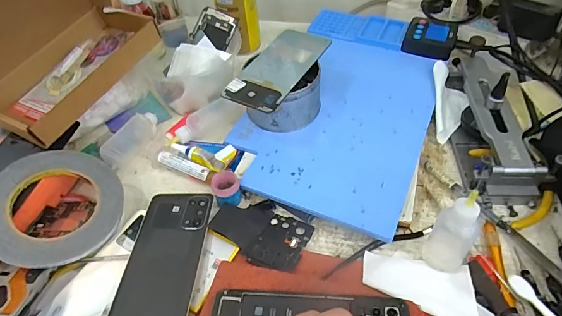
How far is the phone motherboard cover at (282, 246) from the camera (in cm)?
37.9
